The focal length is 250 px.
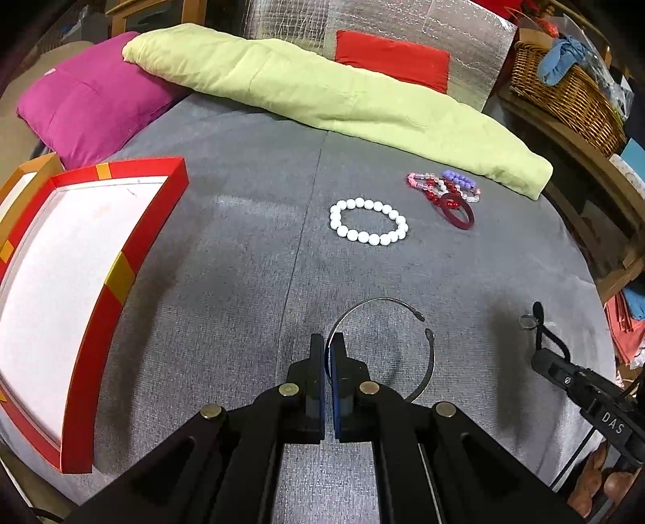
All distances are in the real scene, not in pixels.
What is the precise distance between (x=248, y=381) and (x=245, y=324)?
35 millimetres

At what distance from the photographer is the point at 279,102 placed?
29.8 cm

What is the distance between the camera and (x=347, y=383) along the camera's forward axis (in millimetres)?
81

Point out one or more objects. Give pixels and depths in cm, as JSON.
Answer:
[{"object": "grey bed", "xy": [242, 262], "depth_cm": 16.9}]

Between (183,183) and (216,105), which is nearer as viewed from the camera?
(183,183)

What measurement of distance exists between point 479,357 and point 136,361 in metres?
0.23

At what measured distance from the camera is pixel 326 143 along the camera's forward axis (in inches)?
11.97

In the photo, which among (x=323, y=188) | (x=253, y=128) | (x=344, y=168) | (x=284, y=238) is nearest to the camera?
(x=284, y=238)

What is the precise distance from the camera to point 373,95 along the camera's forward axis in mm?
301

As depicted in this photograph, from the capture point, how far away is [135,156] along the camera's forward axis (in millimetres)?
230

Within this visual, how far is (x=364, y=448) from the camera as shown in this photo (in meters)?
0.11

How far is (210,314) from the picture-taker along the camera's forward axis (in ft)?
0.46

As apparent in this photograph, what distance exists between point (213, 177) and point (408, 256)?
0.668ft

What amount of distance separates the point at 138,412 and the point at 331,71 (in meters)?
0.45

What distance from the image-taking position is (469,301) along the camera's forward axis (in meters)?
0.18

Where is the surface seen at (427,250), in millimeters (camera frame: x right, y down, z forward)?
(94, -23, 207)

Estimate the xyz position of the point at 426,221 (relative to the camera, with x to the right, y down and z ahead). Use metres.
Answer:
(0.107, -0.056, 0.234)

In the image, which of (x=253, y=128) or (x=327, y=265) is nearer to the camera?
(x=327, y=265)
